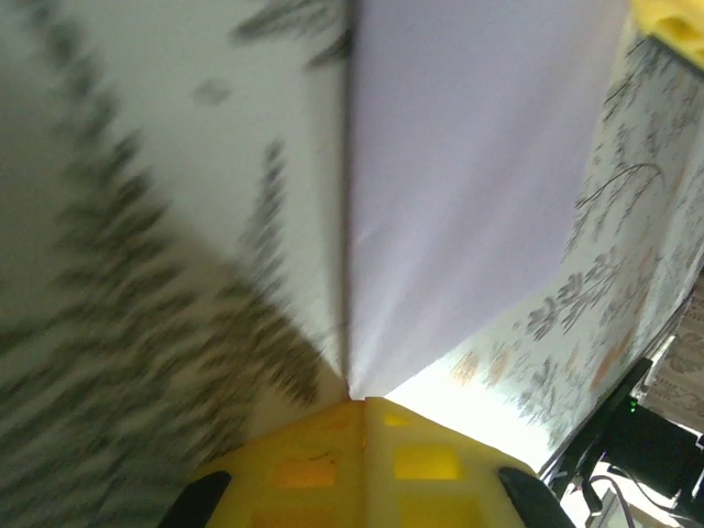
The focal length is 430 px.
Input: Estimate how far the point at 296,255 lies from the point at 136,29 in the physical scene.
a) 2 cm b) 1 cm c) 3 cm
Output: c)
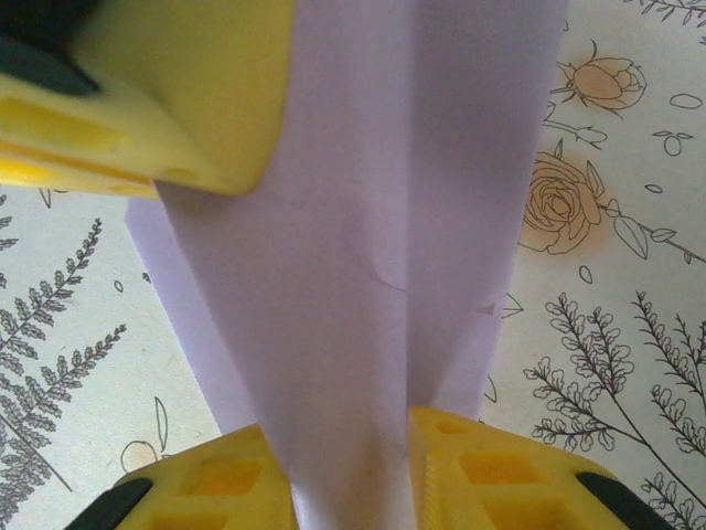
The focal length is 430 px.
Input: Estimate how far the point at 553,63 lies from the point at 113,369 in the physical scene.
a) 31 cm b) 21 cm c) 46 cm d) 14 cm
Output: d)
